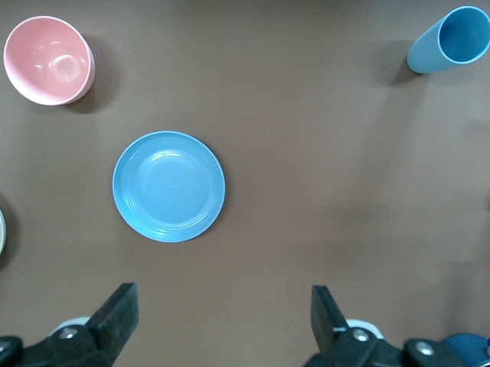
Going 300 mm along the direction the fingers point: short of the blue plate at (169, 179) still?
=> yes
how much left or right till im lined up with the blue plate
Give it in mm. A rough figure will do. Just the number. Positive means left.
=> 125
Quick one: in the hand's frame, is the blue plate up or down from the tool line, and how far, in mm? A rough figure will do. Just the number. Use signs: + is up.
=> 26
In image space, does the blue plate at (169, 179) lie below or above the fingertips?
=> above
